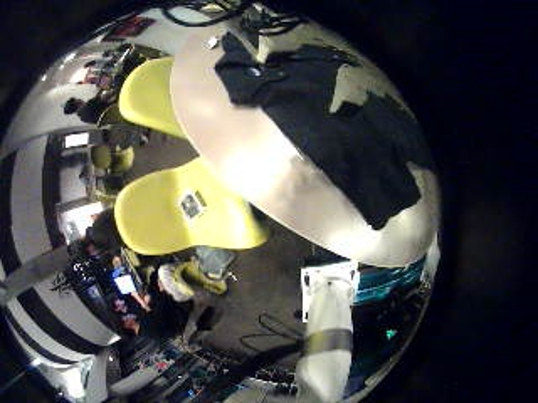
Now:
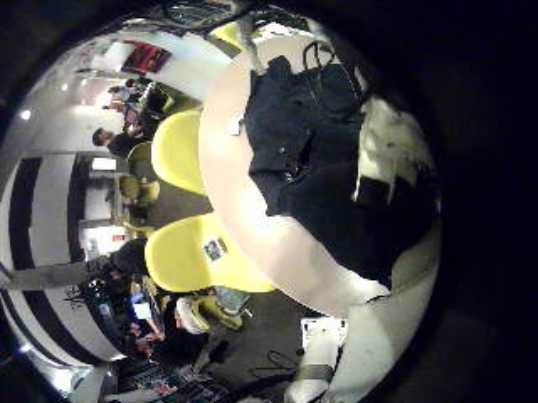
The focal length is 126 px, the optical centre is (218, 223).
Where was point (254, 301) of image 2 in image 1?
[238, 262]
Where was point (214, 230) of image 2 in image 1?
[190, 183]
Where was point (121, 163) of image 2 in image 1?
[94, 135]
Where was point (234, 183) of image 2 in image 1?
[209, 98]
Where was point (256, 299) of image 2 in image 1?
[239, 260]
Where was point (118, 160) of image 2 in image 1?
[91, 132]
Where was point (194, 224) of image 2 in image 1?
[168, 178]
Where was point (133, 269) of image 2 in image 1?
[110, 240]
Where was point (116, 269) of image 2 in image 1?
[94, 244]
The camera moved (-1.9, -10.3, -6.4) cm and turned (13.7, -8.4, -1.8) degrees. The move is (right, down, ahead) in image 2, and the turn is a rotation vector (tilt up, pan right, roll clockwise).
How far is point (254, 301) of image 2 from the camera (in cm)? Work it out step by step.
Match in image 1: (238, 262)
Lens distortion: too large to triangulate
Depth ≈ 115.1 cm
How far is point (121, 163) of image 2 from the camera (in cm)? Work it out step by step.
Match in image 1: (94, 135)
Lens distortion: too large to triangulate
Depth ≈ 408.7 cm
